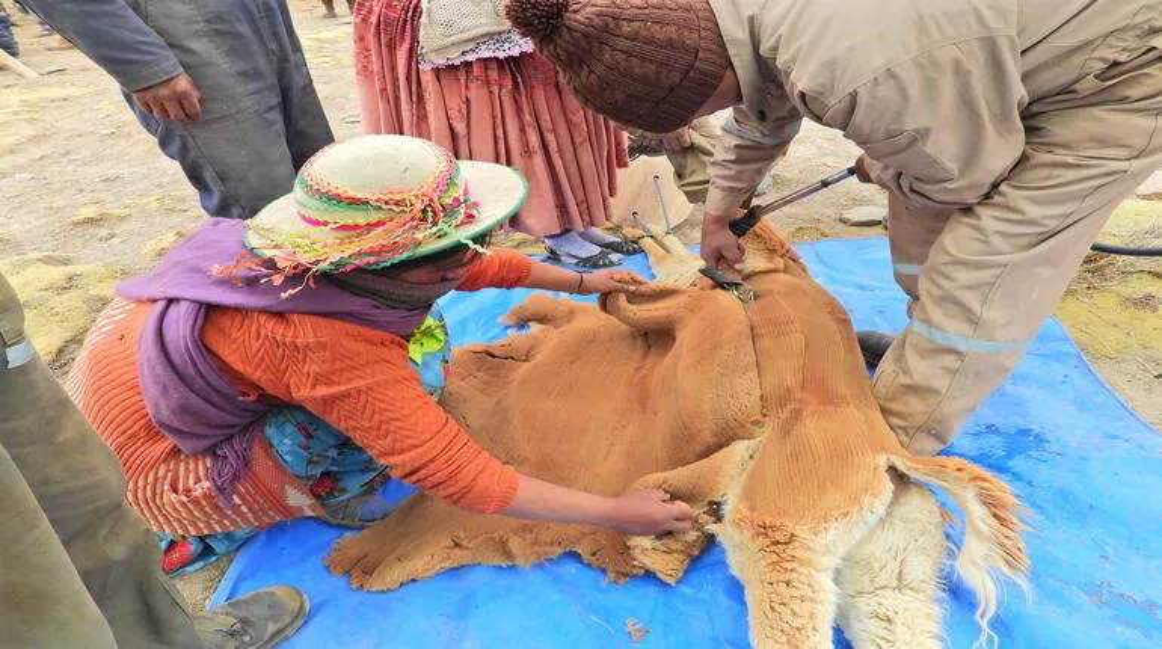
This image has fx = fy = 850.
| camera depth of the orange knit sweater | 1.094 metres |
